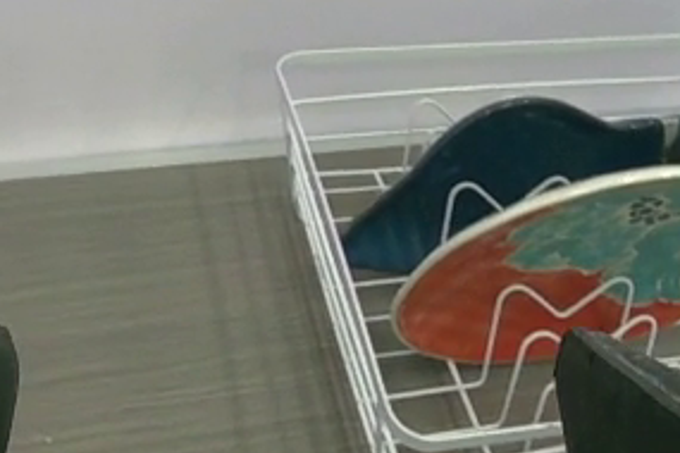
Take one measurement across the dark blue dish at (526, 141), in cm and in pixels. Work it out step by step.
Real span ~ 16.7 cm
Opposite edges: (344, 234), (604, 121)
Span in pixels = sqrt((604 - 344)**2 + (234 - 121)**2) = 283 px
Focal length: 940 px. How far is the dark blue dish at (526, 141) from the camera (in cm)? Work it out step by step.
Depth = focal length * real span / span in pixels = 940 * 16.7 / 283 = 55.5 cm
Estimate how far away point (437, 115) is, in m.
0.76
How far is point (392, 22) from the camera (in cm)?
70.4
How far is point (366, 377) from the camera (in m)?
0.51
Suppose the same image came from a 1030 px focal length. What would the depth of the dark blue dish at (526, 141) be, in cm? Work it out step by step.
Depth = focal length * real span / span in pixels = 1030 * 16.7 / 283 = 60.8 cm
